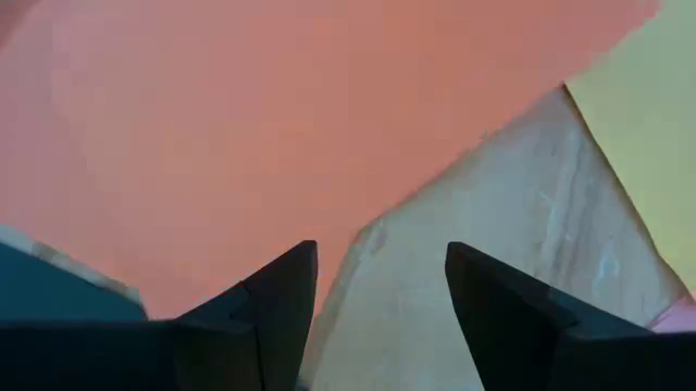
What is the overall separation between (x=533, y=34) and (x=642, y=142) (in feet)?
0.31

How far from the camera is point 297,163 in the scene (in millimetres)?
210

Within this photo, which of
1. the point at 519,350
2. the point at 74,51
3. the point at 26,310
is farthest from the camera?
the point at 74,51

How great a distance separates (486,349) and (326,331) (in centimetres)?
11.5

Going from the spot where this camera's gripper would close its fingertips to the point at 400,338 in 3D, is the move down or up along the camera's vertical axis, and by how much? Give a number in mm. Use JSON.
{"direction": "down", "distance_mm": 52}

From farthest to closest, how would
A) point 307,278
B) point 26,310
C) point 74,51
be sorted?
1. point 74,51
2. point 26,310
3. point 307,278

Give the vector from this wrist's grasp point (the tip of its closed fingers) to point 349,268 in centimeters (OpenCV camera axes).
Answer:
(-1.1, 1.9, 8.1)

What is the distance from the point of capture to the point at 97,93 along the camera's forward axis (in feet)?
0.77

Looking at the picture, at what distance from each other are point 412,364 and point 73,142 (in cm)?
24.5

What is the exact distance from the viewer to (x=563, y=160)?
201mm

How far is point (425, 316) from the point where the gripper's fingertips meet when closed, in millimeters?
88

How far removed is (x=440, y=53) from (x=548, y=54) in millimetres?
68

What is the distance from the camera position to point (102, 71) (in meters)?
0.24

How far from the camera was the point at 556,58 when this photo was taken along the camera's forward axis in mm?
221

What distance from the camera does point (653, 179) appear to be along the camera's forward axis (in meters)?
0.20

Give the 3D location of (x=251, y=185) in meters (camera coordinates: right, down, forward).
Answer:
(-0.059, -0.008, 0.208)

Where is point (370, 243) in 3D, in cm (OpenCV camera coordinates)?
(1.1, 2.4, 19.4)

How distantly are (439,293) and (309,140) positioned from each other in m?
0.12

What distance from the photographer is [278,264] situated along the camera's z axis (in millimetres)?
86

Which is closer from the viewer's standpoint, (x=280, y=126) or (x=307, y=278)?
(x=307, y=278)

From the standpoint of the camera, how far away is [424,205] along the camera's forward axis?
0.651 ft

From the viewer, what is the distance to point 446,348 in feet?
0.58

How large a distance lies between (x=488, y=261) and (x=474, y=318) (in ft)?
0.05

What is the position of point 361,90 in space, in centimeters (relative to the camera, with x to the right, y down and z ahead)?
(0.7, -6.9, 22.3)

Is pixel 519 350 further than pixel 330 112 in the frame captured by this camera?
No

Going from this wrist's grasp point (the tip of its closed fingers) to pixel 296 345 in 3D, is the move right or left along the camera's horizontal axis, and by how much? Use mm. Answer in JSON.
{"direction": "left", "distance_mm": 23}
